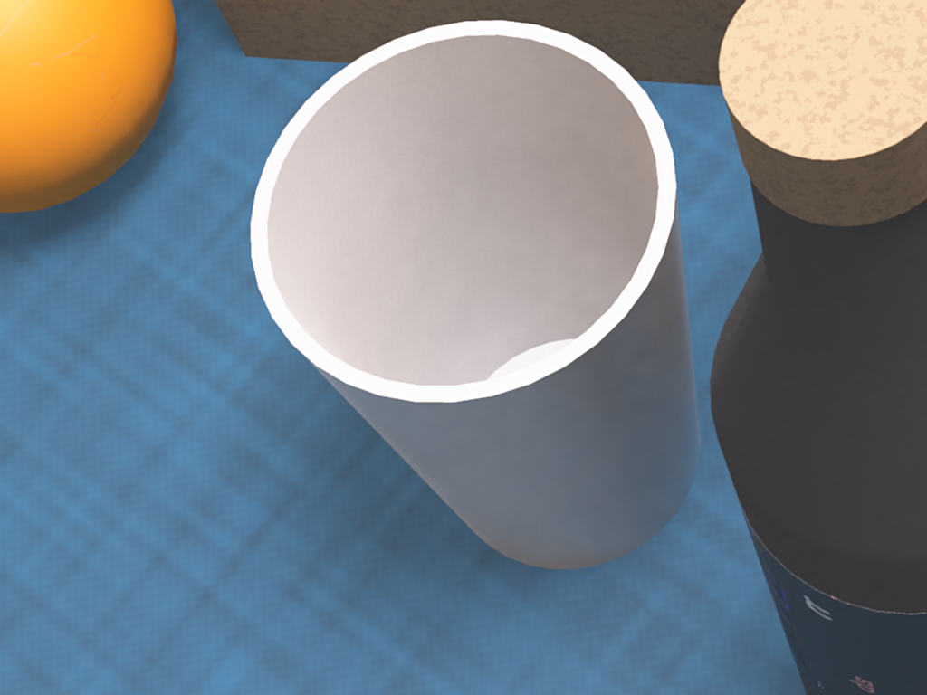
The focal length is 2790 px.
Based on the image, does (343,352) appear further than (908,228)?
Yes

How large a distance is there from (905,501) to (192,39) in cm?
30.1

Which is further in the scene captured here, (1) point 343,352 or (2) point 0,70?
(2) point 0,70

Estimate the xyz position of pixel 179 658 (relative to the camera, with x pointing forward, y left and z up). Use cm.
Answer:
(59.2, 6.0, -6.6)

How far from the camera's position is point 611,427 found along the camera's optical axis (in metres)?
0.517

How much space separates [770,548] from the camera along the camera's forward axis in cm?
44.5

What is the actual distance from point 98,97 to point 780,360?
0.244 metres

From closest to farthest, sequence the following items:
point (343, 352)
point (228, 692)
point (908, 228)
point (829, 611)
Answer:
point (908, 228) → point (829, 611) → point (343, 352) → point (228, 692)

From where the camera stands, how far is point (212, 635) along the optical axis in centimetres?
59.3

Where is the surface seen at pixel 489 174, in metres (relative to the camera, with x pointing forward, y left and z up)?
(0.552, -0.005, 0.034)

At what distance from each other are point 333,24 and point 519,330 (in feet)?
0.299

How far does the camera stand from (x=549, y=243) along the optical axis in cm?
57.1

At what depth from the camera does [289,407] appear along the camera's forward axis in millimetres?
613

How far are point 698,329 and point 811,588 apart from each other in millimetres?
160

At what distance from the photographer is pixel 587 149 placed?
53.6 centimetres

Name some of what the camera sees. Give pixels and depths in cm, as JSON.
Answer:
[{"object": "cup", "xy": [487, 271], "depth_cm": 57.6}]

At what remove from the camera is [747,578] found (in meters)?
0.571

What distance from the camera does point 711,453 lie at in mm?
585
